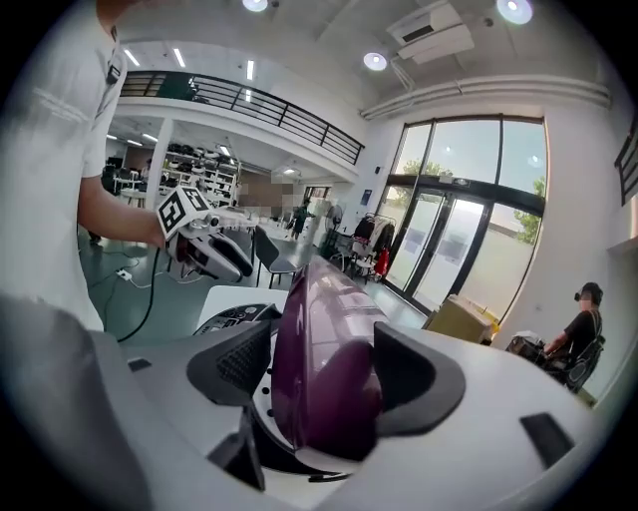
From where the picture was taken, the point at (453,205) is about 2.3 m away.
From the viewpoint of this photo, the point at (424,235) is 2.8 m away.
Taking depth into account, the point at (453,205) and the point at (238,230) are 5.3 m apart.
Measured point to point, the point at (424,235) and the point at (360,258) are 1.5 m apart.
